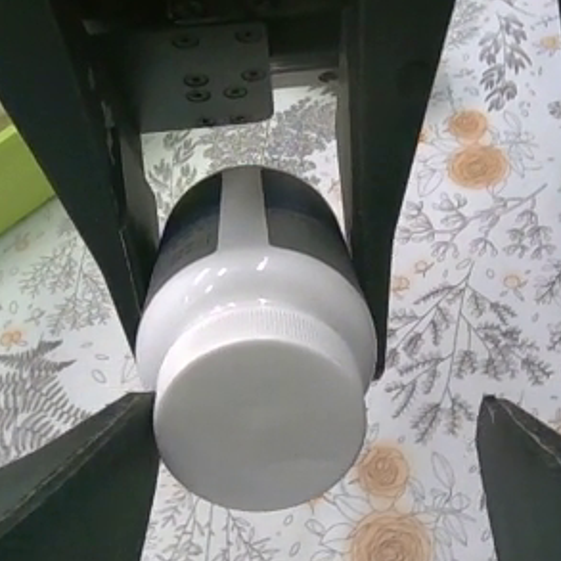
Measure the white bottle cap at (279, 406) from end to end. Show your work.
Actual size ~ 3.7 cm
Edge pixels: (156, 406), (364, 406)
Apparent size = 364 - 156 = 208 px
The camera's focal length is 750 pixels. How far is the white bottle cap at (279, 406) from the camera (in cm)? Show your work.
Distance from the camera = focal length * actual size / apparent size = 750 * 3.7 / 208 = 13.3 cm
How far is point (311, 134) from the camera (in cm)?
53.6
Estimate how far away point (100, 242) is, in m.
0.170
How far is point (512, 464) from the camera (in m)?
0.122
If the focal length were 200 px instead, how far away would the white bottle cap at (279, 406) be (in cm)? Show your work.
Distance from the camera = focal length * actual size / apparent size = 200 * 3.7 / 208 = 3.6 cm
